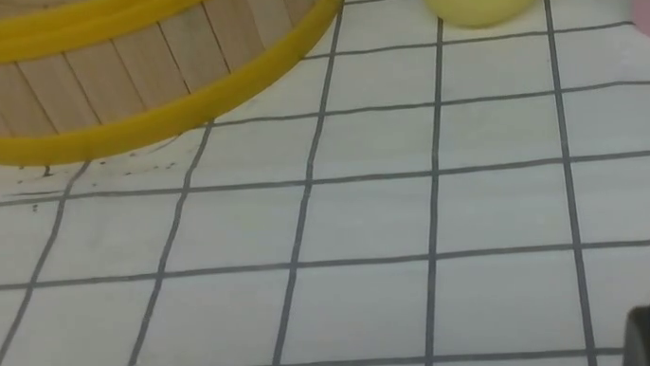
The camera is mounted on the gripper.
Straight-line distance, the basket at (99, 70) to the spot at (63, 320): 9 cm.
The basket at (99, 70) is at a depth of 34 cm.
The spot at (196, 125) is more remote from the camera than the spot at (562, 253) by 9 cm.
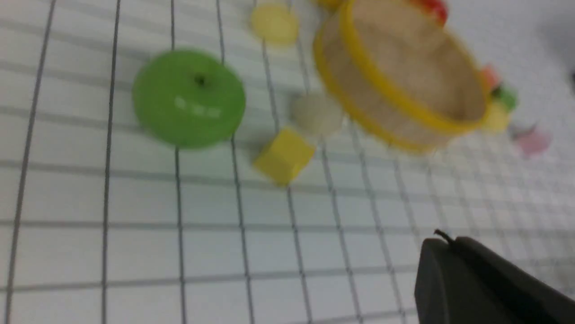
Straight-line distance, the beige bun at (315, 114) to the basket at (382, 81): 7 cm.
The spot at (367, 103) is at a depth of 42 cm.
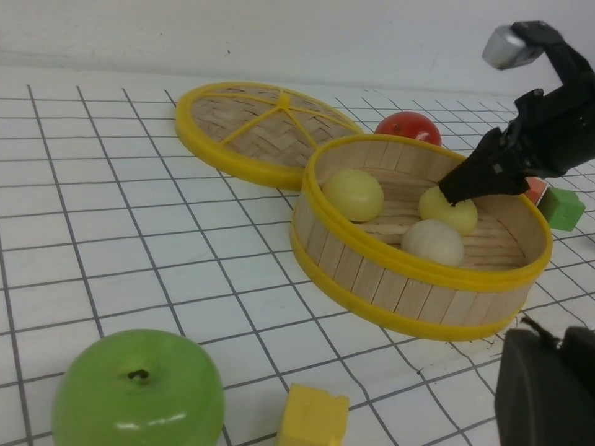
Straight-line distance, the off-white bun at (434, 241) to the steamer basket at (416, 267): 4 cm.
The steamer basket at (416, 267) is at a depth of 39 cm.
